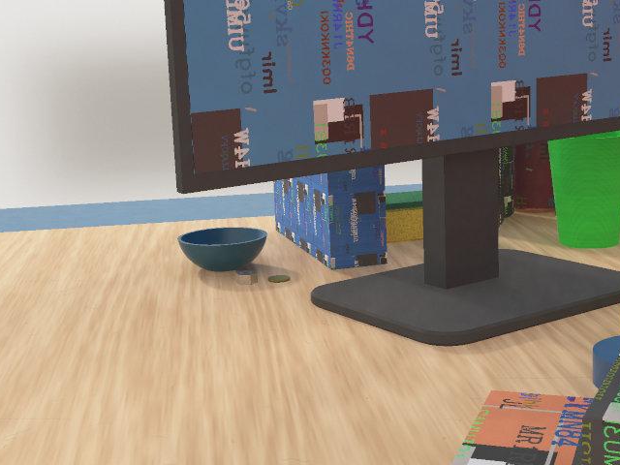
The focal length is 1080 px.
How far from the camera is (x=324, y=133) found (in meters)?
0.724

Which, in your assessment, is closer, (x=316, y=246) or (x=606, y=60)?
(x=606, y=60)

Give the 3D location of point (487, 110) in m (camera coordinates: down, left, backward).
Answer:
(-0.091, -0.132, -0.806)

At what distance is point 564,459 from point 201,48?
33.9cm

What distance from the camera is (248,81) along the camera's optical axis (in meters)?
0.685

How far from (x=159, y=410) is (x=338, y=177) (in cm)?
35.9

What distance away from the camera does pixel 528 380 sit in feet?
2.119

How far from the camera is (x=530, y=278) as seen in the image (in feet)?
2.768

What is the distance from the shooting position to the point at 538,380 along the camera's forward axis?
0.645 m

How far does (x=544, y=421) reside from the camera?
504 millimetres

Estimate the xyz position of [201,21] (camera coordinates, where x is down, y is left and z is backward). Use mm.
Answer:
(-130, 67, -660)

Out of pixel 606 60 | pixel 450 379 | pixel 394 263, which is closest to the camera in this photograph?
pixel 450 379

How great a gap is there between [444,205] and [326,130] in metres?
0.132

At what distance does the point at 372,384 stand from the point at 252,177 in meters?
0.155

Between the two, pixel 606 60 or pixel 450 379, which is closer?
pixel 450 379

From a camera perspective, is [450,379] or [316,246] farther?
[316,246]

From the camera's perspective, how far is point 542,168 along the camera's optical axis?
114.3 centimetres

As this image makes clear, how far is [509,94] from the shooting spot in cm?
81.6

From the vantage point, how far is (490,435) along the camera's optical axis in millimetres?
490

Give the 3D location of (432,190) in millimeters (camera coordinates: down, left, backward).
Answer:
(-32, -93, -817)

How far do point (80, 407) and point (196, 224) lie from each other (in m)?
0.559

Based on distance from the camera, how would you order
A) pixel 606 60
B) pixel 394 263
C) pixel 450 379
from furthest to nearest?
1. pixel 394 263
2. pixel 606 60
3. pixel 450 379

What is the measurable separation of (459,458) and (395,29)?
1.205ft
